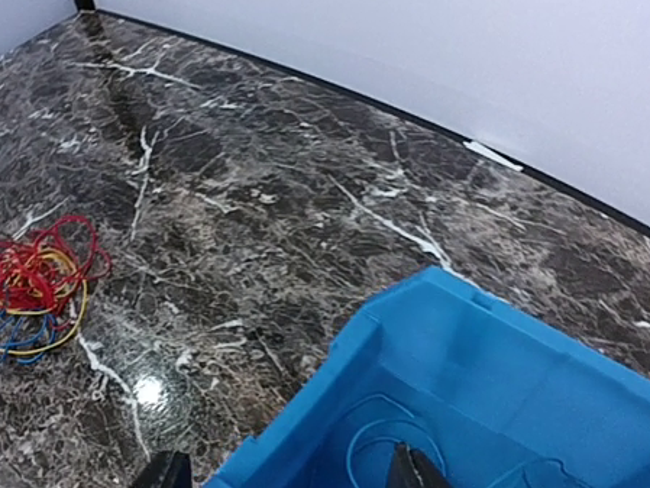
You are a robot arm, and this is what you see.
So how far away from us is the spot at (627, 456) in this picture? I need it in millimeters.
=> approx. 220 mm
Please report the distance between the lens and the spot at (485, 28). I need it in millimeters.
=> approx. 411 mm
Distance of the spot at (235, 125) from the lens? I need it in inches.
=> approx. 20.0 in
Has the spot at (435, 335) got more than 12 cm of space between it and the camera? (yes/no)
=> yes
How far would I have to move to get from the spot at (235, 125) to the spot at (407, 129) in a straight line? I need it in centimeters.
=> approx. 18.0 cm
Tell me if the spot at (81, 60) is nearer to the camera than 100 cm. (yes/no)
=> yes
